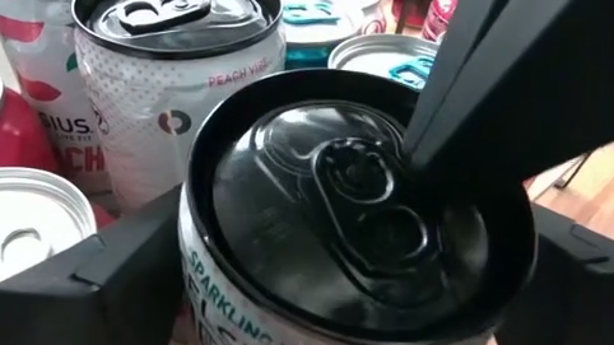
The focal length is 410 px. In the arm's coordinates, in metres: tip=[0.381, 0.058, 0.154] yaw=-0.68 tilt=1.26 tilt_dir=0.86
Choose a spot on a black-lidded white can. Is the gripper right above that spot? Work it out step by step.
Black-lidded white can: at (358, 231)
Where the gripper would land: (315, 201)
Error right in the image: about 0.001 m
Error up in the image: about -0.030 m
Image right, in the arm's axes = (cos(yaw), sin(yaw)) = (cos(-0.68), sin(-0.68)) = (0.778, -0.629)
Image up, in the arm's axes = (-sin(yaw), cos(yaw)) = (0.629, 0.778)
Move = error right * image right + error up * image up = 0.001 * (0.778, -0.629) + (-0.030) * (0.629, 0.778) = (-0.018, -0.024) m
New position = tip + move = (0.381, 0.058) + (-0.018, -0.024) = (0.363, 0.034) m
Length of the move = sqrt((-0.018)^2 + (-0.024)^2) = 0.030 m
Lined up (within 0.02 m)? 0.030 >= 0.02, so no
